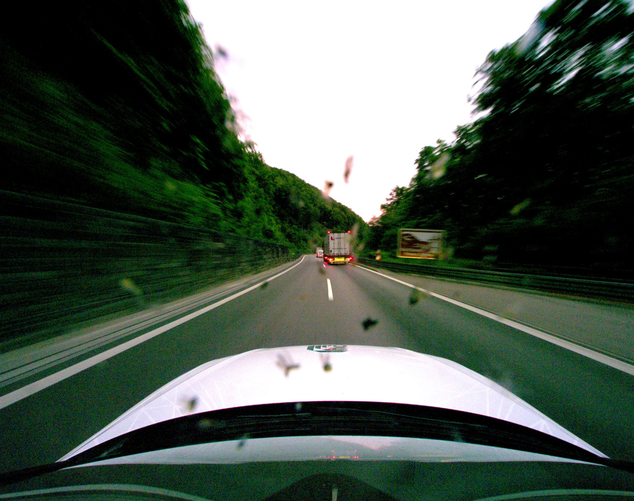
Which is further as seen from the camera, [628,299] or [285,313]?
[628,299]

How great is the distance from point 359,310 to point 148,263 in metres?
6.03

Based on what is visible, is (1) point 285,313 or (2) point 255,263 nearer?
(1) point 285,313

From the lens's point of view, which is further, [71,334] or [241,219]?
[241,219]

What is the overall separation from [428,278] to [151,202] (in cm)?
1530

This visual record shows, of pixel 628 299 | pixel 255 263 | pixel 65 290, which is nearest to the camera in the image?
pixel 65 290

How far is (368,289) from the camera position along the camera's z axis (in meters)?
10.1

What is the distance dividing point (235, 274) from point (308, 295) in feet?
20.0

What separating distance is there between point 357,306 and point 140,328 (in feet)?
17.2

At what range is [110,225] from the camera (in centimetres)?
594

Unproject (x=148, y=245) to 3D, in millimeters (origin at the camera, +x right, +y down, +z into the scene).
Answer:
(-4726, -131, 7028)

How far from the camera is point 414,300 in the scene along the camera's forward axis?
7.62 meters

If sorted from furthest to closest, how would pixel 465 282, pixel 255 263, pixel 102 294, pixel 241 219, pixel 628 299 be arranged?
pixel 241 219
pixel 255 263
pixel 465 282
pixel 628 299
pixel 102 294

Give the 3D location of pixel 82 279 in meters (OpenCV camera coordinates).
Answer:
(-4.83, 0.58, 5.20)

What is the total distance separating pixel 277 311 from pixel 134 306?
3.64 metres

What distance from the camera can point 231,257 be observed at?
13143mm

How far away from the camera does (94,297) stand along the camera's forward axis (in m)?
5.40

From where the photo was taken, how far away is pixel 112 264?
5.90 meters

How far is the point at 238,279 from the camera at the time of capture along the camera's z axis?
13817mm

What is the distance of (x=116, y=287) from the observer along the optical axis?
5.95 meters

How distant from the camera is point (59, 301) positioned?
470cm

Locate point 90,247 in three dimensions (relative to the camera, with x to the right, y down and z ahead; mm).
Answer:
(-4804, -67, 5366)

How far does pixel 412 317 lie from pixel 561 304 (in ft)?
20.1
